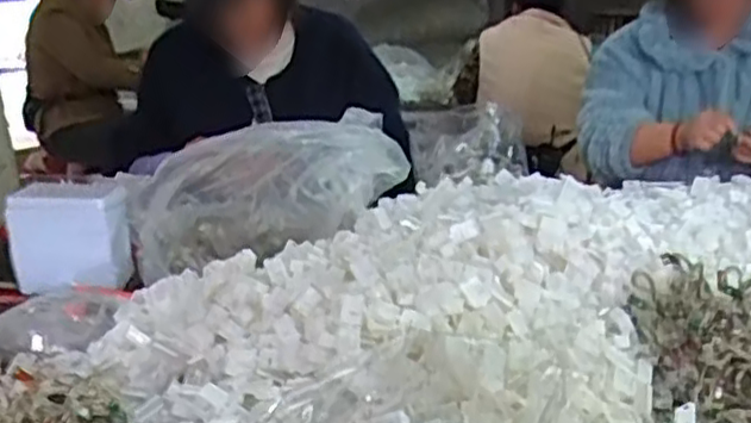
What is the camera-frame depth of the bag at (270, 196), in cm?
104.7
